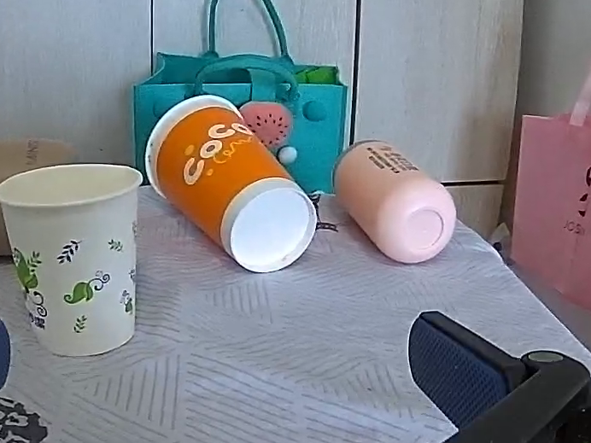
Looking at the picture, what's the actual width of the white cup? Reply in plain English.
Answer:
I'd say 2.3 inches.
For this image, determine the depth of the white cup. Reply in plain English.
Answer:
I'd estimate 10.6 inches.
